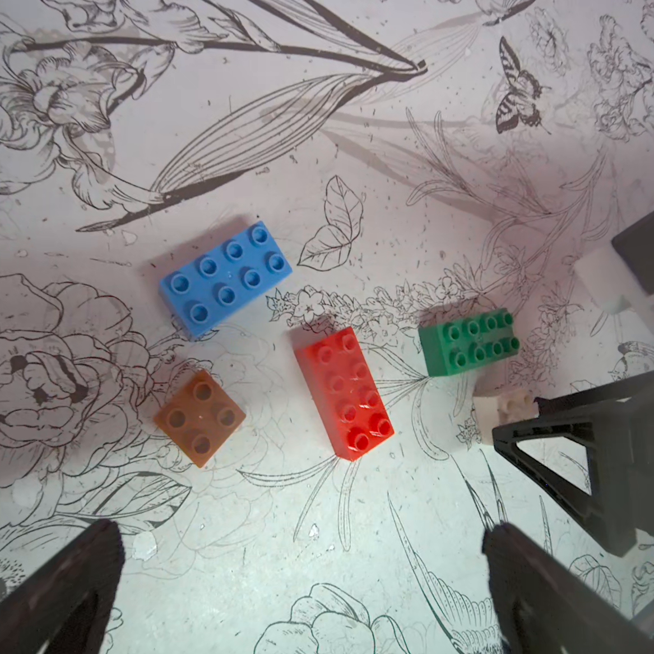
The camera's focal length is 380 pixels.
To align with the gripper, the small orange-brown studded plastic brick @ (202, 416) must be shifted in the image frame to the right.
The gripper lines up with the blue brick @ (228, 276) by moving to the left.
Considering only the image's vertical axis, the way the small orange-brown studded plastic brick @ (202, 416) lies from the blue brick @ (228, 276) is down.
